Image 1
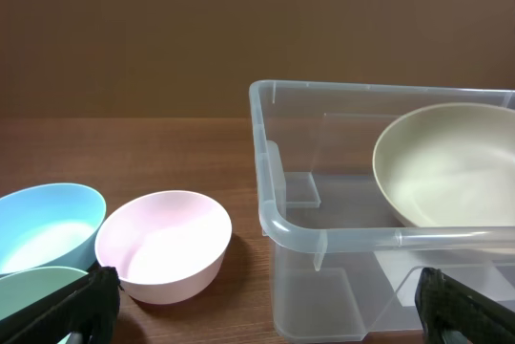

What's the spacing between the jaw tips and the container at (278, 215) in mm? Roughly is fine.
81
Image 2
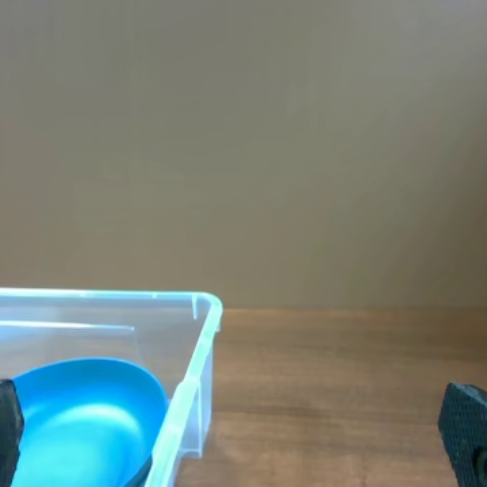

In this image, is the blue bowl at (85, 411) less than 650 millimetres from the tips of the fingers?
Yes.
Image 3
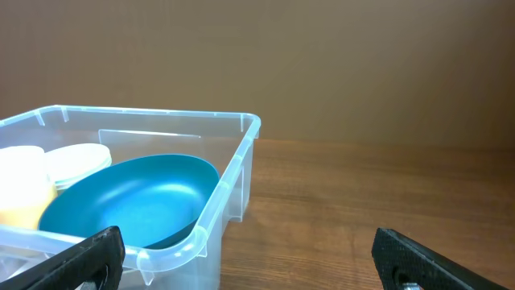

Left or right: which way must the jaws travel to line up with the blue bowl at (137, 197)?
left
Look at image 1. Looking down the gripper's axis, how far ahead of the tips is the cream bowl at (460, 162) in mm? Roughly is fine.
277
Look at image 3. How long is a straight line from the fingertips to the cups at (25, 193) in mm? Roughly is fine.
322
